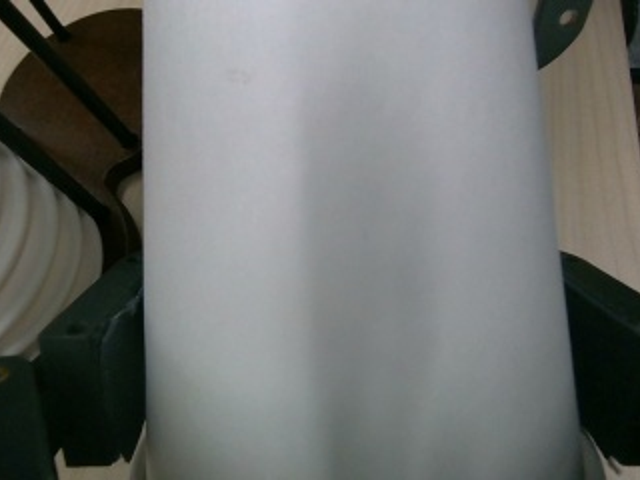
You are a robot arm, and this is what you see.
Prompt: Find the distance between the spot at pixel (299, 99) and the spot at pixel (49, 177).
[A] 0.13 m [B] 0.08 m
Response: A

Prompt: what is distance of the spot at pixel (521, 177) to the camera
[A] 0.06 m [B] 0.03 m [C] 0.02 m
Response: A

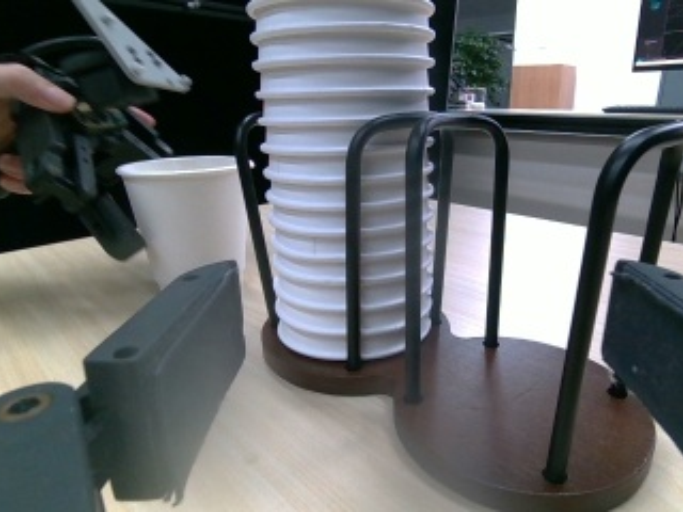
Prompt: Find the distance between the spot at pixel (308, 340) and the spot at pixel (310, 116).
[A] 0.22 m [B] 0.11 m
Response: B

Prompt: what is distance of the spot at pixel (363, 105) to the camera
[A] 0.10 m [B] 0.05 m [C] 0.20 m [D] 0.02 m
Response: C

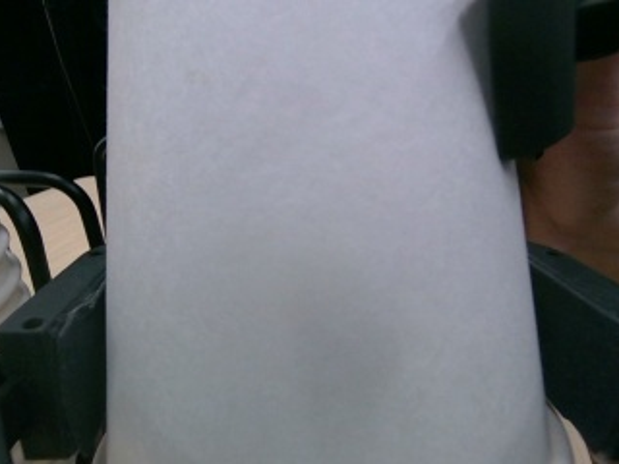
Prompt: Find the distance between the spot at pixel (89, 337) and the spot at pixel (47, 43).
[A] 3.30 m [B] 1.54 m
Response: B

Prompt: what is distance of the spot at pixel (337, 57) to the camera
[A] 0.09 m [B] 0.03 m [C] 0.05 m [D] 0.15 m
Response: C

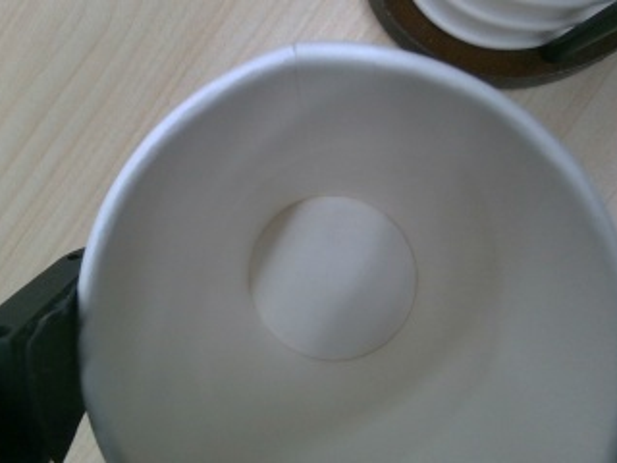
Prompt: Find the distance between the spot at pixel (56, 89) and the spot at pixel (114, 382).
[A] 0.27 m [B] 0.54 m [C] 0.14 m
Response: C

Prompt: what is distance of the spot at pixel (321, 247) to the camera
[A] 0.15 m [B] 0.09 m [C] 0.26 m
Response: A

